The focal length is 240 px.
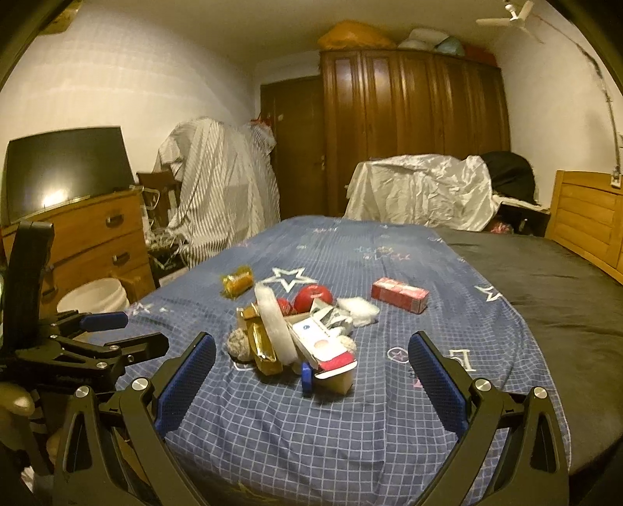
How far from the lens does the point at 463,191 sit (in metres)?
1.381

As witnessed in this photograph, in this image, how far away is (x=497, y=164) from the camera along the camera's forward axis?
4.297 feet

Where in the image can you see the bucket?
(94, 298)

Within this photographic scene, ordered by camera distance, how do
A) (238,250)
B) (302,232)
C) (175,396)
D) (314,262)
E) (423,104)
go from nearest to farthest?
(175,396) < (314,262) < (238,250) < (302,232) < (423,104)

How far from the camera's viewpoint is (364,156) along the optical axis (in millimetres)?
1957

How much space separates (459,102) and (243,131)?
2124mm

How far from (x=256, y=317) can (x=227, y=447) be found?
185 mm

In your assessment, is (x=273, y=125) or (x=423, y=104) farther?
(x=273, y=125)

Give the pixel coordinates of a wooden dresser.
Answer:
[93,241]

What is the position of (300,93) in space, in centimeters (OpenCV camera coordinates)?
(-12.9, -204.3, 228.8)

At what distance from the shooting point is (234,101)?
205.4 cm

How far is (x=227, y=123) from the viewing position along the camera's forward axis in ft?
6.705

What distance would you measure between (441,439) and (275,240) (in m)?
0.879

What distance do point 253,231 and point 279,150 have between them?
4.461 feet

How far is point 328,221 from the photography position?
131.1cm

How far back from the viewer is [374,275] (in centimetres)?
65.0

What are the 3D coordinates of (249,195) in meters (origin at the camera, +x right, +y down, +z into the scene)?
(-0.508, -0.576, 1.842)

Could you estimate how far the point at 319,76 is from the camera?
2.128m

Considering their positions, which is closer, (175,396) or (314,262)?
(175,396)

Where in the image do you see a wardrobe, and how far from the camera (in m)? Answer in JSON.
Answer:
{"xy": [412, 129], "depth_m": 1.748}
